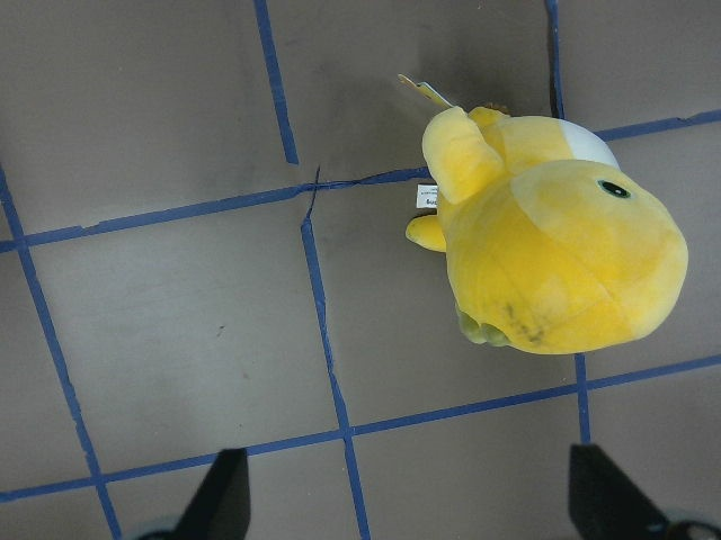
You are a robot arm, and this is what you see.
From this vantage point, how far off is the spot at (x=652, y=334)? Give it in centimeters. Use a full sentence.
In this image, the depth of the spot at (x=652, y=334) is roughly 50.5 centimeters.
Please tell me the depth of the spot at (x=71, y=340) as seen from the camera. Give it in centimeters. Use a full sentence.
Along the camera's viewing axis, the spot at (x=71, y=340) is 47.2 centimeters out.
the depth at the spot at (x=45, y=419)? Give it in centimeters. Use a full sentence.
The spot at (x=45, y=419) appears at a camera distance of 48.6 centimeters.
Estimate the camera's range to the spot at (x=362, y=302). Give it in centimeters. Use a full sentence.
The distance from the camera to the spot at (x=362, y=302) comes out to 48.1 centimeters.
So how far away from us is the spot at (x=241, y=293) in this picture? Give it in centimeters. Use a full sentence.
The estimated depth of the spot at (x=241, y=293) from the camera is 47.2 centimeters.
